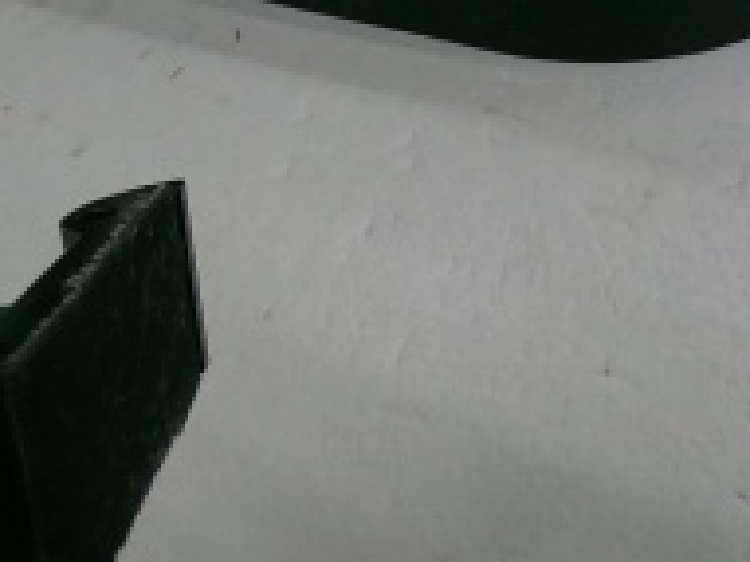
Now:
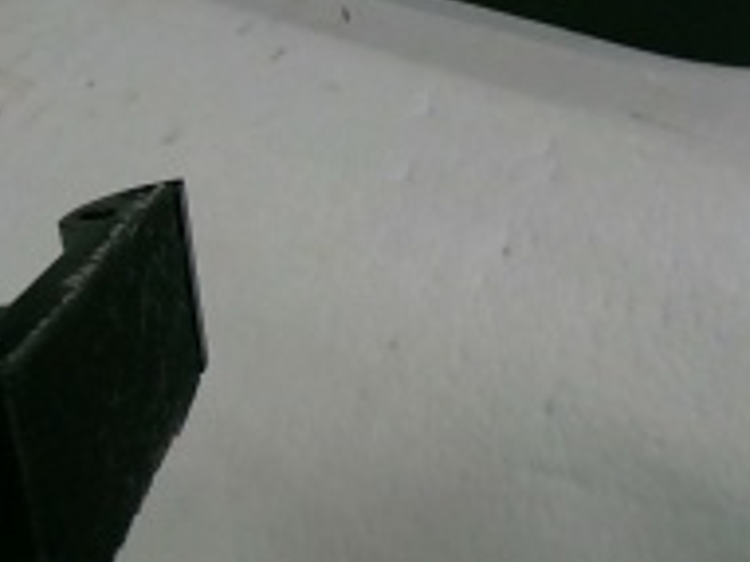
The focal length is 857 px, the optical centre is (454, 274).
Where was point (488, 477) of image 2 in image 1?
[344, 418]
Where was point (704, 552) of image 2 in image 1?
[523, 466]
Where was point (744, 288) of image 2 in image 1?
[571, 249]
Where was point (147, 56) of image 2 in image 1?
[58, 81]
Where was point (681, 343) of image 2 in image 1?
[514, 298]
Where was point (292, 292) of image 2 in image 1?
hidden
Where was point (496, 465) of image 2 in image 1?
[352, 408]
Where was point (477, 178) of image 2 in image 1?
[347, 171]
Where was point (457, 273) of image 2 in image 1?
[326, 252]
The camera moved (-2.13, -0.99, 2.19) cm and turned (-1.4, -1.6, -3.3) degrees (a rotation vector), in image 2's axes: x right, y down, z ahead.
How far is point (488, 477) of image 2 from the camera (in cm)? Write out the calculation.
Same point in image 1: (344, 418)
Lens distortion: small
Corrected for the turn = (344, 418) rotated by (1.4, 1.6, 3.3) degrees = (361, 390)
Shift in x = 361 − 488 = -127 px
Pixels from centre = 361 − 454 = -93 px
Depth = (focal length × move right − pixels from centre × move ahead) ÷ shift = (857 × (-2.13) − (-93) × 2.19) ÷ (-127) = (-1825.41 − (-203.67)) ÷ (-127) = -1621.74 ÷ (-127) = 12.8 cm
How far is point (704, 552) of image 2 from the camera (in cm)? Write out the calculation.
Same point in image 1: (523, 466)
Lens distortion: small
Corrected for the turn = (523, 466) rotated by (1.4, 1.6, 3.3) degrees = (536, 449)
Shift in x = 536 − 704 = -168 px
Pixels from centre = 536 − 454 = 82 px
Depth = (focal length × move right − pixels from centre × move ahead) ÷ shift = (857 × (-2.13) − 82 × 2.19) ÷ (-168) = (-1825.41 − 179.58) ÷ (-168) = -2004.99 ÷ (-168) = 11.9 cm
